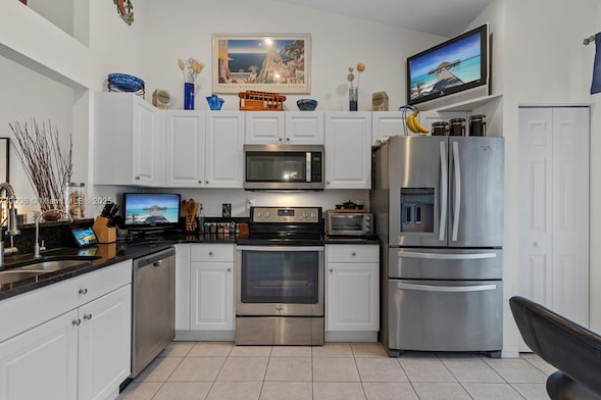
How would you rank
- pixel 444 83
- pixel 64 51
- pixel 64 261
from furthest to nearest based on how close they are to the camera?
pixel 444 83
pixel 64 51
pixel 64 261

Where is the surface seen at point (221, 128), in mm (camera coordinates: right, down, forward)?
(-770, -707, 3347)

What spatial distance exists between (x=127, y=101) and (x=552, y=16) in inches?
142

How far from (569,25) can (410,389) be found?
3.12m

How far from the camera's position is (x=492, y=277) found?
273 centimetres

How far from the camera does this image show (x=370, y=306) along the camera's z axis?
2.99m

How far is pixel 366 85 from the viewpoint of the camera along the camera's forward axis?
12.1 ft

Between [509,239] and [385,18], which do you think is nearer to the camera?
[509,239]

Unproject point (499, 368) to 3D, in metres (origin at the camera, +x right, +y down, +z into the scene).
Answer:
(1.53, 1.30, 2.56)

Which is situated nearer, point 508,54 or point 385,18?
point 508,54

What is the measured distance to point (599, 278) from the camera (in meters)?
2.65

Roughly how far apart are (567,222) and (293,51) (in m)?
3.06

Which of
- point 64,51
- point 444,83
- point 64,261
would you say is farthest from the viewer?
point 444,83

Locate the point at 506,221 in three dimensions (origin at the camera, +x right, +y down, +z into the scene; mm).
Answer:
(1718, 182, 2776)

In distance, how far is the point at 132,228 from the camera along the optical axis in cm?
322

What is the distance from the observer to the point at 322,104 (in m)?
3.67

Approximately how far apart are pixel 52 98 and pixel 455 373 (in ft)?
12.6

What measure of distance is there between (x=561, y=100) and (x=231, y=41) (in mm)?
3163

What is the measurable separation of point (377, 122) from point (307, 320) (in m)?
1.97

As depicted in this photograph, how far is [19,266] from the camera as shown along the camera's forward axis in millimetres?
1922

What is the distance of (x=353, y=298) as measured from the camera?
9.83 feet

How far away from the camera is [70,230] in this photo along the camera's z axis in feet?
8.49

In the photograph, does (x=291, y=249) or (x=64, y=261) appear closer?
(x=64, y=261)
